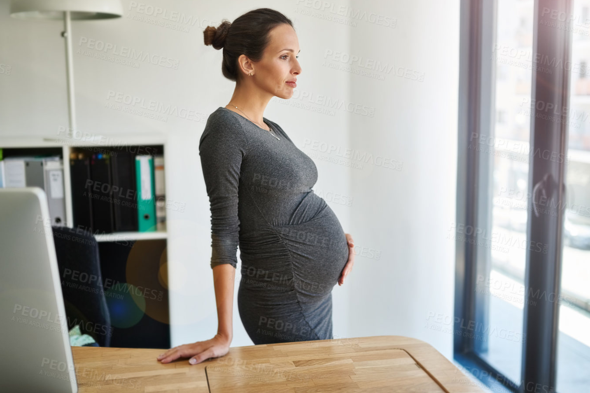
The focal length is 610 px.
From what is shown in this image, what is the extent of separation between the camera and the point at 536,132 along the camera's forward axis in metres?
2.56

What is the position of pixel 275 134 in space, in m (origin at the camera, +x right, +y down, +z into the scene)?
(-0.06, -0.18, 1.83)

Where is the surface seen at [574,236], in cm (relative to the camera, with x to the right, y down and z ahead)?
(113, 16, 247)

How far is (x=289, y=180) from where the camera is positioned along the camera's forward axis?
1661 mm

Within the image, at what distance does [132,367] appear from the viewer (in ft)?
4.44

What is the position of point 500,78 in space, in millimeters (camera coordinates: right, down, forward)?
(983, -566, 2921)

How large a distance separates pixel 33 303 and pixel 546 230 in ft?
7.07

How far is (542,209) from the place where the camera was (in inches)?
101

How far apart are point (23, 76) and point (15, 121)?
8.7 inches

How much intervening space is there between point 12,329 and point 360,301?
2552mm

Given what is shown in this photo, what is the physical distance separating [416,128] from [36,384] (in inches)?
95.5

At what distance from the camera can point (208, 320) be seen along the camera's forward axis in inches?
129

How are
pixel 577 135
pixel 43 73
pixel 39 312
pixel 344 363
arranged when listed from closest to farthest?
pixel 39 312 < pixel 344 363 < pixel 577 135 < pixel 43 73

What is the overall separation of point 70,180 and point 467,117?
76.8 inches

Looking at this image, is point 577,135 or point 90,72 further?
point 90,72

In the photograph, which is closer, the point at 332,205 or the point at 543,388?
the point at 543,388

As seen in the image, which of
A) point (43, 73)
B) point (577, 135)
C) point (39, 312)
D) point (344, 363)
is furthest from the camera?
point (43, 73)

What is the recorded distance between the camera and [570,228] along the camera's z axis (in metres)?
2.48

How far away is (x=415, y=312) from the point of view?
3.26 meters

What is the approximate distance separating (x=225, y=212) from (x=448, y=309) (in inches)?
82.9

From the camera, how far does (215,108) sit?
320 centimetres

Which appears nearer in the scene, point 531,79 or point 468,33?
point 531,79

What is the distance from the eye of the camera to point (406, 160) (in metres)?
3.15
